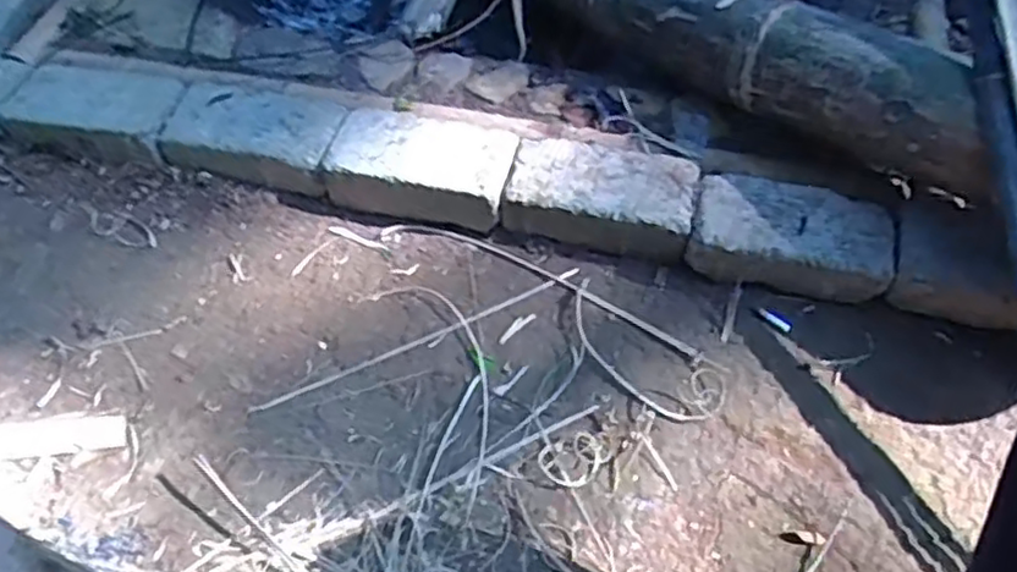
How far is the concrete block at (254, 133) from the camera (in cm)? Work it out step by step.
Opposite edges: (167, 120), (325, 152)
Actual span ≈ 19.7 cm
Span in the image = √((325 − 167)² + (152 − 120)²) = 161 px
Focal length ≈ 790 px
Depth = focal length × actual span / span in the image = 790 × 19.7 / 161 = 96.7 cm
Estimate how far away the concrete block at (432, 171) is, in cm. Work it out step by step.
Opposite edges: (328, 151), (506, 182)
Actual span ≈ 21.4 cm
Span in the image = √((506 − 328)² + (182 − 151)²) = 181 px
Depth = focal length × actual span / span in the image = 790 × 21.4 / 181 = 93.4 cm
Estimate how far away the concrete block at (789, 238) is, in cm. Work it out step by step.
Opposite edges: (693, 222), (894, 257)
Actual span ≈ 22.3 cm
Span in the image = √((894 − 693)² + (257 − 222)²) = 204 px
Depth = focal length × actual span / span in the image = 790 × 22.3 / 204 = 86.4 cm
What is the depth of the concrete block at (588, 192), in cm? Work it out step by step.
Opposite edges: (508, 183), (694, 212)
Actual span ≈ 21.5 cm
Span in the image = √((694 − 508)² + (212 − 183)²) = 188 px
Depth = focal length × actual span / span in the image = 790 × 21.5 / 188 = 90.3 cm
